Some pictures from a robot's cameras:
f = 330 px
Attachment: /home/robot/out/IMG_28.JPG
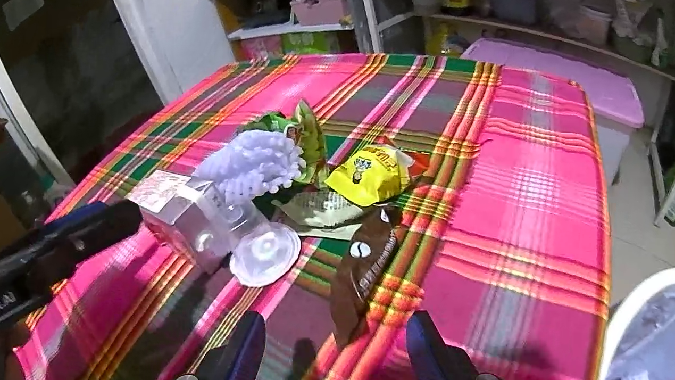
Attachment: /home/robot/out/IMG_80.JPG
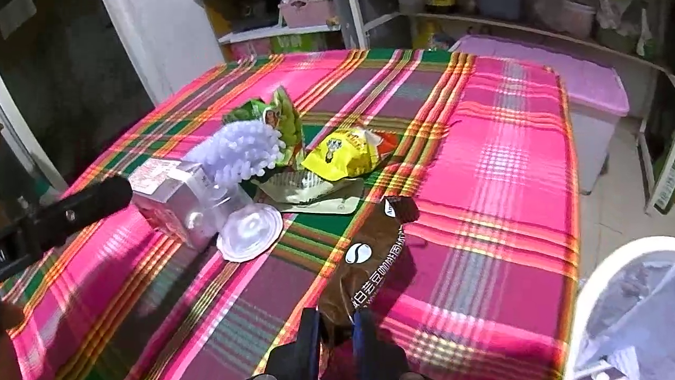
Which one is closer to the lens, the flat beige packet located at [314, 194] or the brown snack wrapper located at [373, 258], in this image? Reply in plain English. Between the flat beige packet located at [314, 194] and the brown snack wrapper located at [373, 258], the one more in the foreground is the brown snack wrapper.
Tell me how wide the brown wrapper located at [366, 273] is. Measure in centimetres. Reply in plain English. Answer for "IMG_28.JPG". The brown wrapper located at [366, 273] has a width of 2.3 cm.
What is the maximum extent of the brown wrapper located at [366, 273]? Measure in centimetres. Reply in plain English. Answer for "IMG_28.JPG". In the real world, the longest dimension of the brown wrapper located at [366, 273] is about 7.5 cm.
